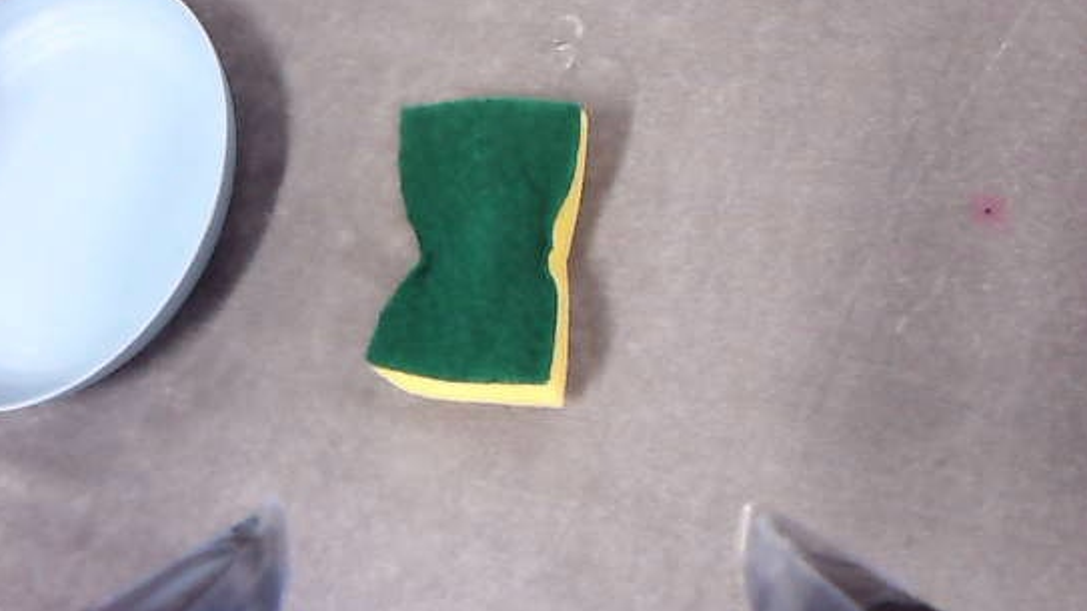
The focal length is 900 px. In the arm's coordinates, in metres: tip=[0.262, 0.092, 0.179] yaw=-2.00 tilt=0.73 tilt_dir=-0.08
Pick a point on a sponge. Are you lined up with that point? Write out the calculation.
Sponge: pixel (477, 237)
Spot straight below the gripper: (671, 593)
Error right in the image ≈ -0.055 m
Error up in the image ≈ 0.115 m
Image right, in the arm's axes = (cos(yaw), sin(yaw)) = (cos(-2.00), sin(-2.00)) = (-0.416, -0.909)
Image up, in the arm's axes = (-sin(yaw), cos(yaw)) = (0.909, -0.416)
Move = error right × image right + error up × image up = -0.055 × (-0.416, -0.909) + 0.115 × (0.909, -0.416) = (0.127, 0.002) m
Target = tip + move = (0.262, 0.092) + (0.127, 0.002) = (0.389, 0.094) m
Distance to move = √(0.127² + 0.002²) = 0.127 m
Lined up (within 0.02 m)? 0.127 ≥ 0.02, so no
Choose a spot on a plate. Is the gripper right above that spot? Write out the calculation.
Plate: pixel (45, 177)
Spot straight below the gripper: (671, 593)
Error right in the image ≈ -0.270 m
Error up in the image ≈ 0.182 m
Image right, in the arm's axes = (cos(yaw), sin(yaw)) = (cos(-2.00), sin(-2.00)) = (-0.416, -0.909)
Image up, in the arm's axes = (-sin(yaw), cos(yaw)) = (0.909, -0.416)
Move = error right × image right + error up × image up = -0.270 × (-0.416, -0.909) + 0.182 × (0.909, -0.416) = (0.278, 0.170) m
Target = tip + move = (0.262, 0.092) + (0.278, 0.170) = (0.540, 0.262) m
Distance to move = √(0.278² + 0.170²) = 0.326 m
Lined up (within 0.02 m)? 0.326 ≥ 0.02, so no
